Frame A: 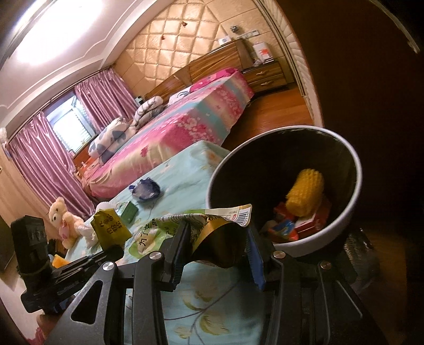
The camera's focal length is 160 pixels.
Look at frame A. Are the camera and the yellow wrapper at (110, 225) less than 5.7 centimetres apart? No
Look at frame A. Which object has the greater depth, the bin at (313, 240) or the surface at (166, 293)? surface at (166, 293)
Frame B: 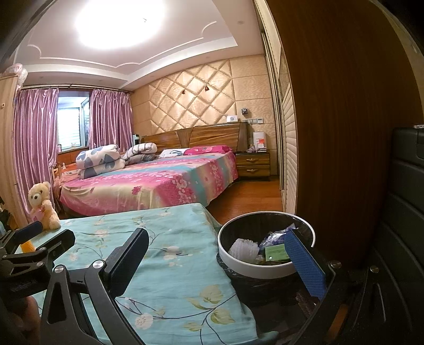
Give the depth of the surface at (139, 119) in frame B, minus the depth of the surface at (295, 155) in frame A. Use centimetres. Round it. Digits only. 263
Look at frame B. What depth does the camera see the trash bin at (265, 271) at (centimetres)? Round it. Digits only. 20
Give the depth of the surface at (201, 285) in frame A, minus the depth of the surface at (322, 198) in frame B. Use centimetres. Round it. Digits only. -27
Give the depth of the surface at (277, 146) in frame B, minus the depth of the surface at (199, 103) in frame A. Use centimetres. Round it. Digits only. 126
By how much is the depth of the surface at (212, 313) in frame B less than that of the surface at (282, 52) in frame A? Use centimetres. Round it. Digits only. 126
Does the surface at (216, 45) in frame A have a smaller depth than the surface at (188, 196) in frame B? No
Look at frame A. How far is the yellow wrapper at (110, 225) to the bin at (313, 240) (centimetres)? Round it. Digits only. 18
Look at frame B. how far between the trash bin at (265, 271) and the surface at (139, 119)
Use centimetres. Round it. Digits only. 338
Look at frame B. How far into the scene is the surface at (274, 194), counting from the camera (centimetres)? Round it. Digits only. 170
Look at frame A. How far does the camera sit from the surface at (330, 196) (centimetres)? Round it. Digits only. 21
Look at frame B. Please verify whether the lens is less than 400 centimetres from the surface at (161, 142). Yes
